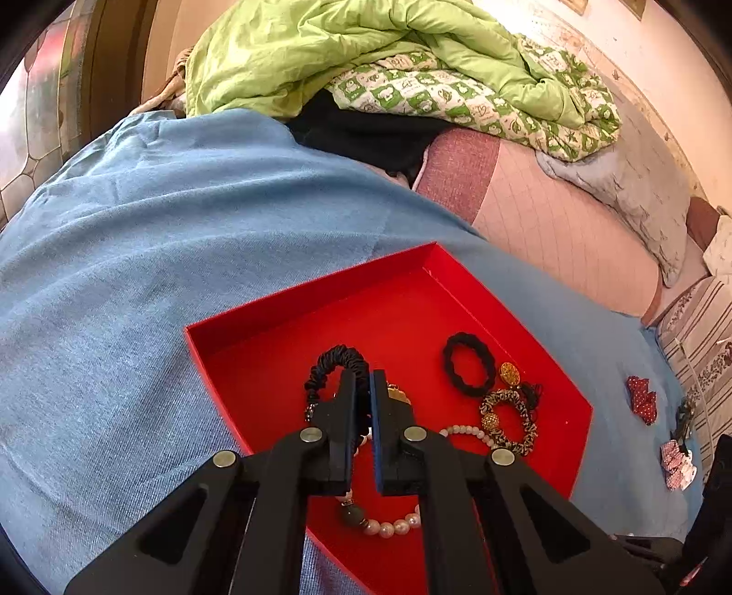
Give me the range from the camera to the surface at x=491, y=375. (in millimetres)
~210 mm
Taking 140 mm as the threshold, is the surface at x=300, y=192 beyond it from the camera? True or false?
True
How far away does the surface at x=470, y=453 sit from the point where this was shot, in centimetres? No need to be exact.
~7 cm
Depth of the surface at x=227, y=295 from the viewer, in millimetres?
~183 mm
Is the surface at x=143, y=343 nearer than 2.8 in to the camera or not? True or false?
False
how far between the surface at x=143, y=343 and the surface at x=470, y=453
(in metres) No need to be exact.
~0.18 m
